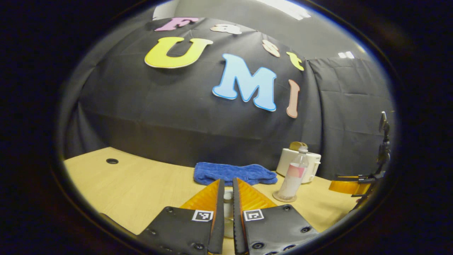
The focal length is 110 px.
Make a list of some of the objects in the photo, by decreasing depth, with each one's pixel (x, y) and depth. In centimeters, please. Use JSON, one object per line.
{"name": "brown letter I", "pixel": [291, 111], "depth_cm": 65.6}
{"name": "white toaster", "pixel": [287, 155], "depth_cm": 52.4}
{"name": "blue letter M", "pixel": [236, 69], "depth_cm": 52.3}
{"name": "blue towel", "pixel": [205, 173], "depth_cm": 34.6}
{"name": "clear plastic bottle", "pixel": [292, 180], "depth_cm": 25.8}

